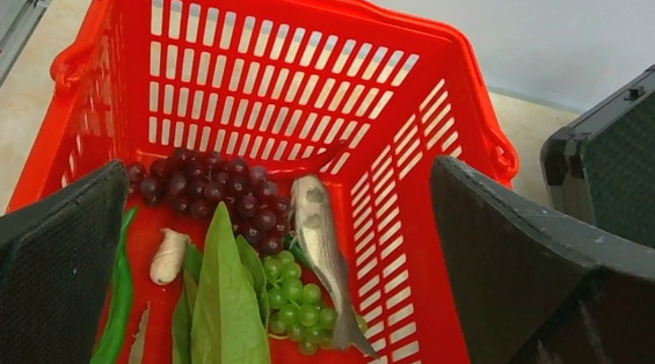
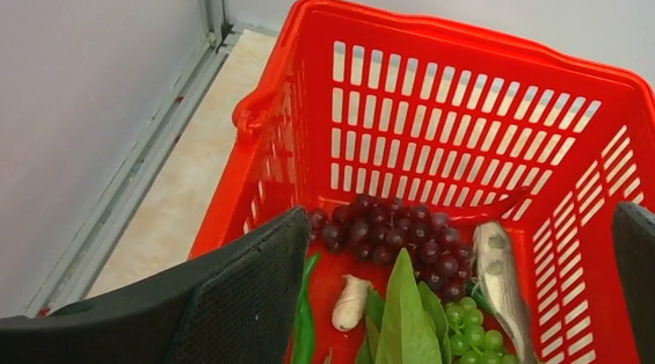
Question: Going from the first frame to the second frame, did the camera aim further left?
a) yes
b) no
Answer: a

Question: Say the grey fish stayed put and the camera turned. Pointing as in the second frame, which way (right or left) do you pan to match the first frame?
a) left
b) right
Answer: b

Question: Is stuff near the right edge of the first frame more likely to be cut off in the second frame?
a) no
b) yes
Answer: b

